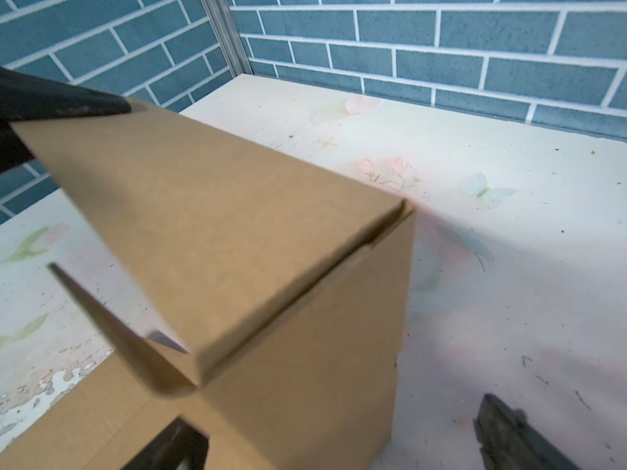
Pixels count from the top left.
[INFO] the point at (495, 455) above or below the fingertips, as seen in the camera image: below
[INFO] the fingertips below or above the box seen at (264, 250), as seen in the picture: below
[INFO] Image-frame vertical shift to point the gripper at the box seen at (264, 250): up
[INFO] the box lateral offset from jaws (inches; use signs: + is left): 0.6
